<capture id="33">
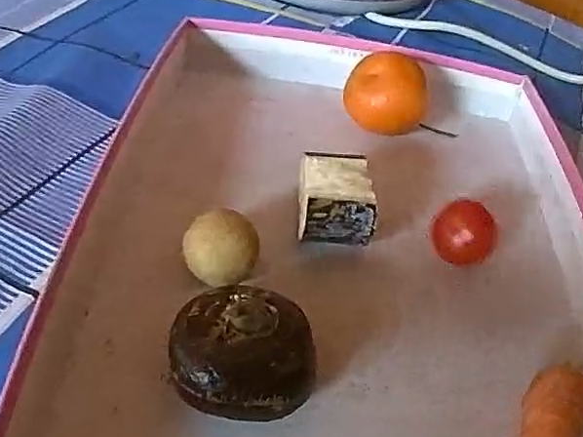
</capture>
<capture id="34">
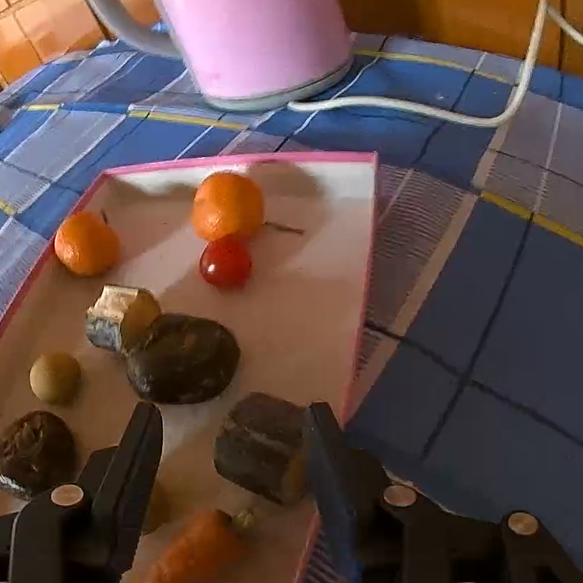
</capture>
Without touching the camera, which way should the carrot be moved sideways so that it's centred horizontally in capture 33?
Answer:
left
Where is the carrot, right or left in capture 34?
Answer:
left
